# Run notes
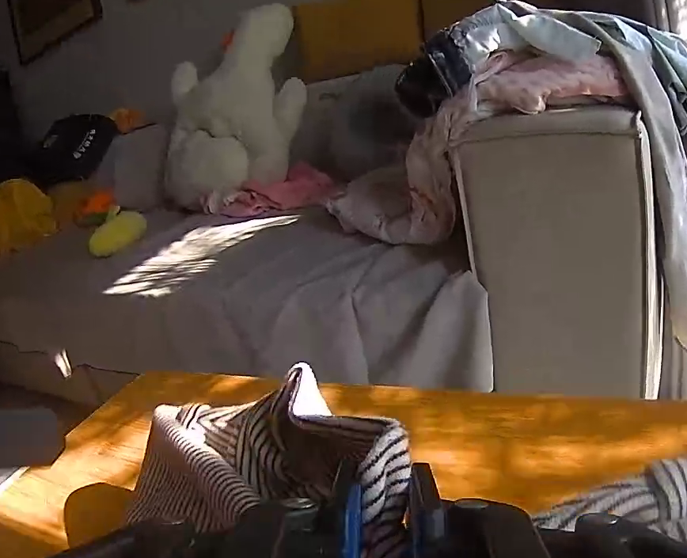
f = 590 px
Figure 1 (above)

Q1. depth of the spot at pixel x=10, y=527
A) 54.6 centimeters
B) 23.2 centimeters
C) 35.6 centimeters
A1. C

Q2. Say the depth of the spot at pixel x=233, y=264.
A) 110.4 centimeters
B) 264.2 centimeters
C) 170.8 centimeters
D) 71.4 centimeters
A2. A

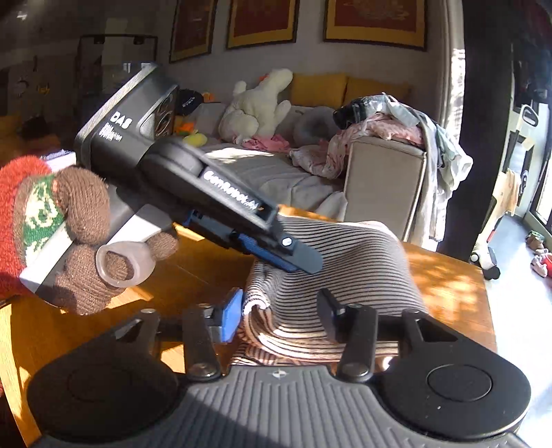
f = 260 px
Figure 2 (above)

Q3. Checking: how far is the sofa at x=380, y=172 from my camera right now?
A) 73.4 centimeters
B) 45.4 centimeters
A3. A

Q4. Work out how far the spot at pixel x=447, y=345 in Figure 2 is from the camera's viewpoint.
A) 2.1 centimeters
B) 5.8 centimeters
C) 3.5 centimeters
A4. B

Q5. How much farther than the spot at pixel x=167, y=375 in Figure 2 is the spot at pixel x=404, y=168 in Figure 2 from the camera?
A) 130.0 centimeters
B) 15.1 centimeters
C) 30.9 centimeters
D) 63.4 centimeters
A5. D

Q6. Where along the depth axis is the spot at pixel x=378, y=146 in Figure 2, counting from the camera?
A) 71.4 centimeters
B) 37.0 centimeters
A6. A

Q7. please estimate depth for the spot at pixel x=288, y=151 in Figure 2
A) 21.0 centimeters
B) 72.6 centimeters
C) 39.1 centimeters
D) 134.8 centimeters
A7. D

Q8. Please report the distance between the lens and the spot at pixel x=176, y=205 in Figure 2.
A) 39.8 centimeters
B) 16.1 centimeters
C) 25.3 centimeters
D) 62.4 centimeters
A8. B

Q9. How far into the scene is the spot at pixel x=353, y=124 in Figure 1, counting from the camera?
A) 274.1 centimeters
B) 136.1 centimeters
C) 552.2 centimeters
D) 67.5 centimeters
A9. B

